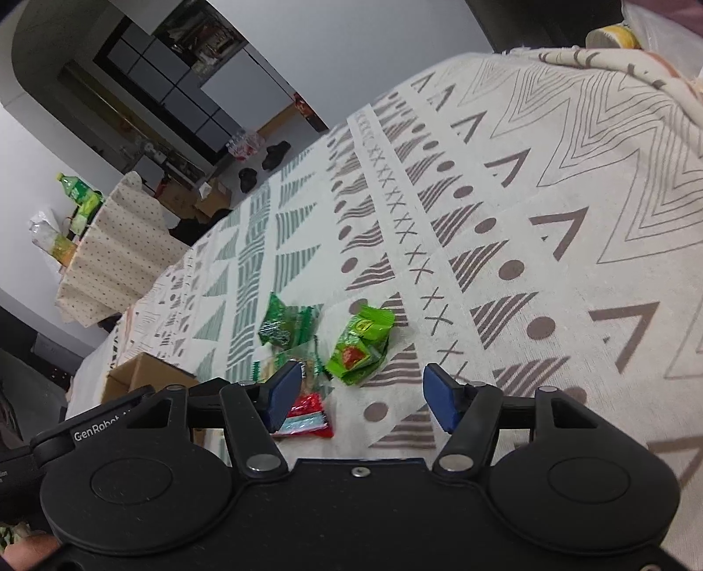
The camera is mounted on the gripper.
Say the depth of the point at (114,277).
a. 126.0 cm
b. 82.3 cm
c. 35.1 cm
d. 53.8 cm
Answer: b
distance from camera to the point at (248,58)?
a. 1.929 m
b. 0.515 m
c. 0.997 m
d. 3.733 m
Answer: a
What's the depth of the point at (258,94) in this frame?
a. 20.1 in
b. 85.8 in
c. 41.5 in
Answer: b
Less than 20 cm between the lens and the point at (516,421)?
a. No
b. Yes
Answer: b
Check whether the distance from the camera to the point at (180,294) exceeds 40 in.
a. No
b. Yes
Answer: a
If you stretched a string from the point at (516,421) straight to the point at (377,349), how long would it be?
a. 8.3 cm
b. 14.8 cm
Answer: b
